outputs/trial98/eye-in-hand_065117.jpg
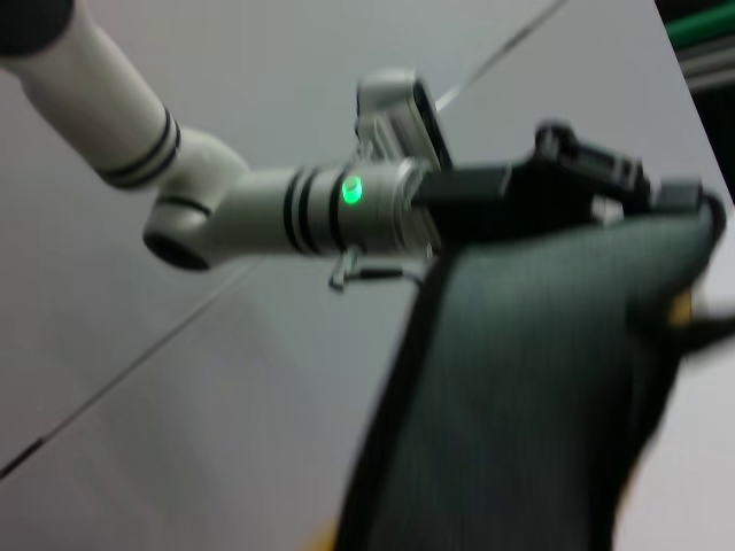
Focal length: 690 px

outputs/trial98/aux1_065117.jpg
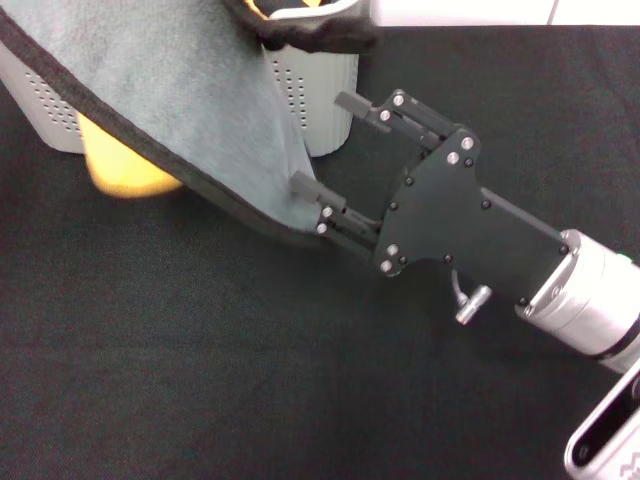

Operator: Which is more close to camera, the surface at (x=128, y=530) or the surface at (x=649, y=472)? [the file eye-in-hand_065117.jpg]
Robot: the surface at (x=128, y=530)
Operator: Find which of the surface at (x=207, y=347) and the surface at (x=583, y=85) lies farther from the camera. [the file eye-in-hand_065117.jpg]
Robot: the surface at (x=583, y=85)
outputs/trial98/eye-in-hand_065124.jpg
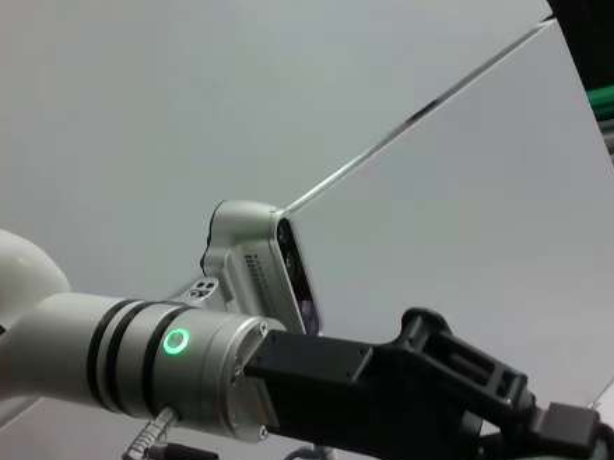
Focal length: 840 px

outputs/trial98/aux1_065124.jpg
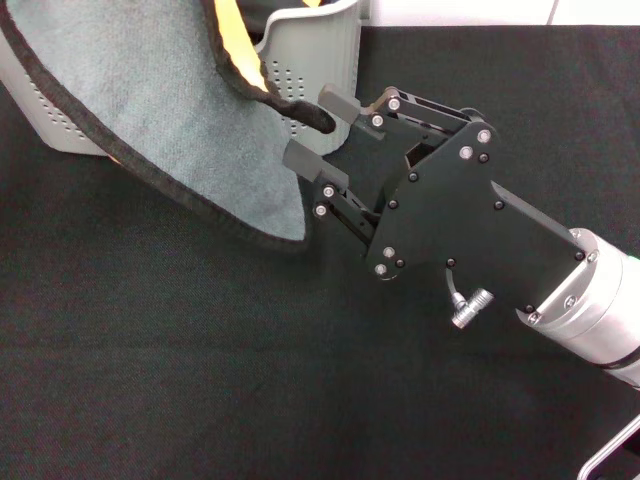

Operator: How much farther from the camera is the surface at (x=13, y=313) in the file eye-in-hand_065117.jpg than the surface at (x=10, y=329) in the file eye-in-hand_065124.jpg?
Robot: 11.8 cm
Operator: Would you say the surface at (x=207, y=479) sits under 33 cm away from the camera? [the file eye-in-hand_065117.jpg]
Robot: no
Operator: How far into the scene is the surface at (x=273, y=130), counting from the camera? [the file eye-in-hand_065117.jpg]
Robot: 66.2 cm
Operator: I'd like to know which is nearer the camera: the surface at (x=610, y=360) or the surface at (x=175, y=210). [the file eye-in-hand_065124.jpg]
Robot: the surface at (x=175, y=210)
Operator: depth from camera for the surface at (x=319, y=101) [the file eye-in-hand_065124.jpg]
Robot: 74.9 cm
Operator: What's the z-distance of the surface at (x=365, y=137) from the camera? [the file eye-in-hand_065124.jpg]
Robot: 77.3 cm
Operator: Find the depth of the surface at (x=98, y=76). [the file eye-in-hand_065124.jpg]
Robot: 65.1 cm
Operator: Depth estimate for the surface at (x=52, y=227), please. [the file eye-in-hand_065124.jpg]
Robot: 63.2 cm
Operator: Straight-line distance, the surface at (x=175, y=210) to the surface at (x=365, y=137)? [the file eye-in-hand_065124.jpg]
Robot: 19.5 cm
